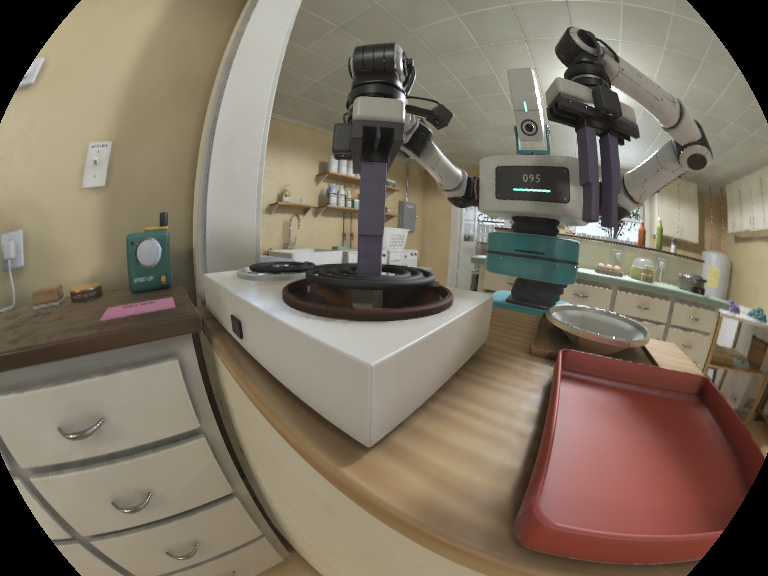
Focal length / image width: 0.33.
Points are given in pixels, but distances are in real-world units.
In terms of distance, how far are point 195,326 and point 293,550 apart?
34.91 inches

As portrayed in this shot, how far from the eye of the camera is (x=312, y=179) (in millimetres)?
2557

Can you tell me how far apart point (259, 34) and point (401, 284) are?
29.11 inches

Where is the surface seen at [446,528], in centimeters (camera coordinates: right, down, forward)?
(3.2, 12.3, 8.4)

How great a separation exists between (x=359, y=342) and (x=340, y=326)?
1.22 inches

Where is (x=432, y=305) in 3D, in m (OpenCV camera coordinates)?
(0.042, 0.015, 0.213)

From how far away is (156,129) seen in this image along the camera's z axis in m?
0.350

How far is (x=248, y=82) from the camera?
39.1 centimetres

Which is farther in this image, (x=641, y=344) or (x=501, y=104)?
(x=501, y=104)

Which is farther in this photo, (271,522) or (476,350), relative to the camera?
(271,522)

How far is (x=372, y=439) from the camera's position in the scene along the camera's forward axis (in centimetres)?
13.8

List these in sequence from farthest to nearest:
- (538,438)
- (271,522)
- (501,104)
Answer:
1. (501,104)
2. (271,522)
3. (538,438)

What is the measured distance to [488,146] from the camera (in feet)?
8.850

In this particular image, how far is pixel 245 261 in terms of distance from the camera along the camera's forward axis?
1.663ft

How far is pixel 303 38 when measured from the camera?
0.951 metres

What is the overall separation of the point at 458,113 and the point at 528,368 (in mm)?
2546

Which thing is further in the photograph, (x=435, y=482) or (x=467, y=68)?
(x=467, y=68)

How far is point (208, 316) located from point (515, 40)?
1920mm

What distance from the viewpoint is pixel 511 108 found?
1662 millimetres

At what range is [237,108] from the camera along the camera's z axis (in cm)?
39.7

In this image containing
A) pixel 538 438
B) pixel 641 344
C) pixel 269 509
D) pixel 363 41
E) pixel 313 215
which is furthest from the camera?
pixel 313 215

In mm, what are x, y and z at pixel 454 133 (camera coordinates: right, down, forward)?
(820, -1798, 2473)

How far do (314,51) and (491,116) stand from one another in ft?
5.622
